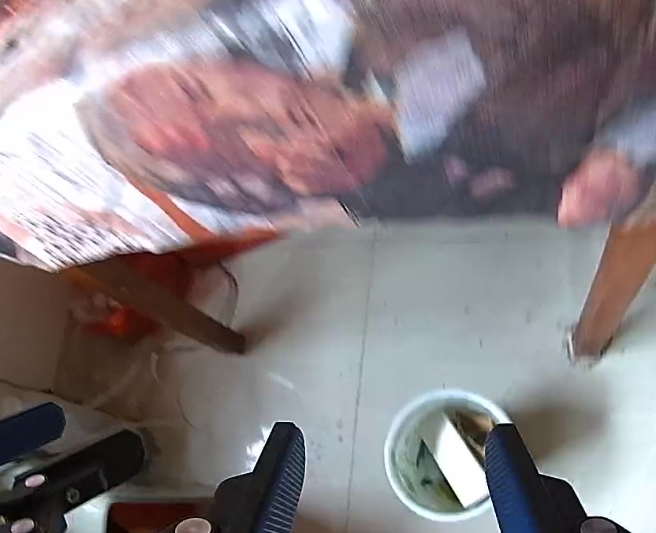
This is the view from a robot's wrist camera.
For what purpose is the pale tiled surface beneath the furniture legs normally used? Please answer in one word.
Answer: Walking
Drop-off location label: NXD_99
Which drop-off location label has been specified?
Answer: The label is NXD_99.
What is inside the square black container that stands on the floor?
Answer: The container on the floor is round and white rather than square and black, and it holds a white block-like item among other things.
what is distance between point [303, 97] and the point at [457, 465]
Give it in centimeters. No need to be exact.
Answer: ~56 centimetres
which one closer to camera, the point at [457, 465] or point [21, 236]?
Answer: point [21, 236]
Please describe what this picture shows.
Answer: The picture shows a printed cloth hanging above a pale tiled floor, with wooden legs beneath it, a round white container holding some items, and dark gripper fingers along the lower edge.
